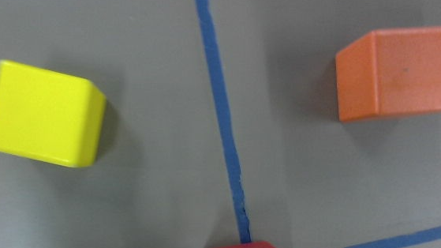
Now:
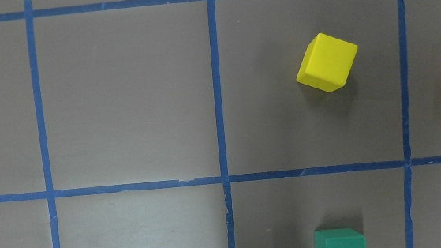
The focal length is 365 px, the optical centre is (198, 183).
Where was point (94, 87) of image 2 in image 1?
out of view
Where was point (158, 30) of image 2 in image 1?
out of view
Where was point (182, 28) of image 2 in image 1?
out of view
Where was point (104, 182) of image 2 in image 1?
out of view
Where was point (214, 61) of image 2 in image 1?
out of view
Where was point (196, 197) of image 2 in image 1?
out of view
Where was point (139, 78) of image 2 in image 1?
out of view
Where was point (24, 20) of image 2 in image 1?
out of view
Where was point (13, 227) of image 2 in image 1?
out of view
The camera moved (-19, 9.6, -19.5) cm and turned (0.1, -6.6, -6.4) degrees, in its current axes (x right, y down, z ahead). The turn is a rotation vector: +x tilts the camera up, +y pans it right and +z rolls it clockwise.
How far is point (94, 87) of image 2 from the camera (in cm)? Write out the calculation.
Match in image 1: out of view, so can't triangulate
Estimated depth ≈ 48.5 cm
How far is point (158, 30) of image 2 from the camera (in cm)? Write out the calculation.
Match in image 1: out of view, so can't triangulate
Estimated depth ≈ 47.7 cm
